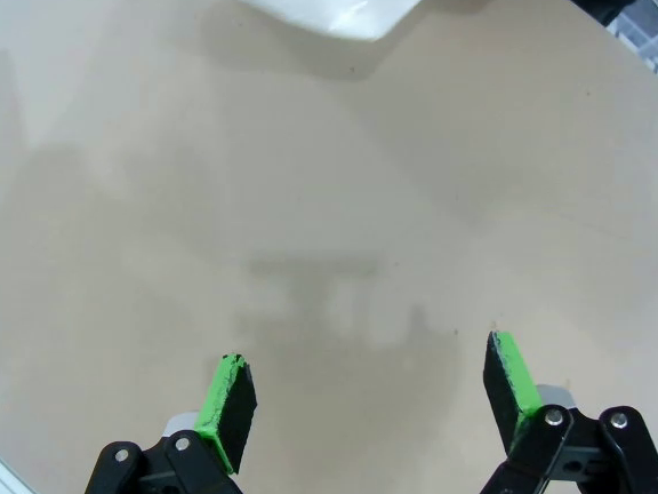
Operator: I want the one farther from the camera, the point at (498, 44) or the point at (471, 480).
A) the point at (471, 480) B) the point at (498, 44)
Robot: B)
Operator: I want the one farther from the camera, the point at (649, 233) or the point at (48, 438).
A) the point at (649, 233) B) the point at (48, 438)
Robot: A)
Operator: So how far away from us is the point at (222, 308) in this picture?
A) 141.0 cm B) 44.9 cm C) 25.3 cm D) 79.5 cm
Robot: C)
